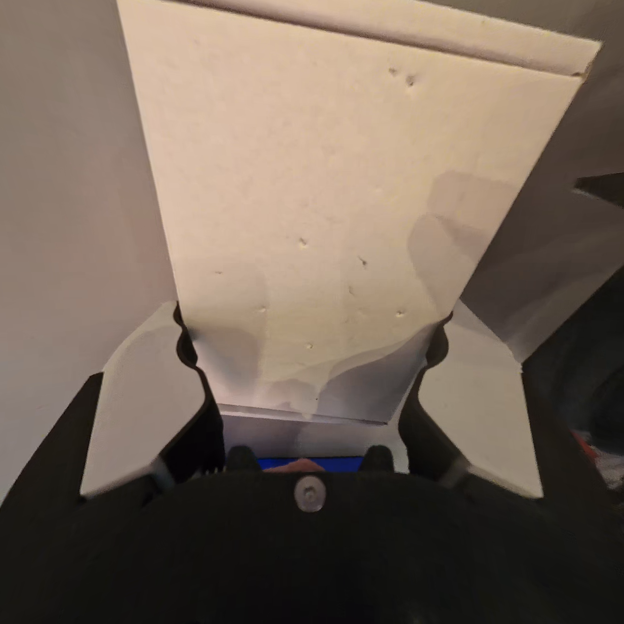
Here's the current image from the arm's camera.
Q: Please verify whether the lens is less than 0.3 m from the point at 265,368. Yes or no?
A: yes
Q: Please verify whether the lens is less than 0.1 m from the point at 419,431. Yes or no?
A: yes
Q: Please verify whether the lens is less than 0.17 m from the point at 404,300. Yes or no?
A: yes
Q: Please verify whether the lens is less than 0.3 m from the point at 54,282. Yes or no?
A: yes
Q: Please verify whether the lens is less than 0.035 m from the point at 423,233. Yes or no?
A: no
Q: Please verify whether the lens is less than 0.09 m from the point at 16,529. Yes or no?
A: yes
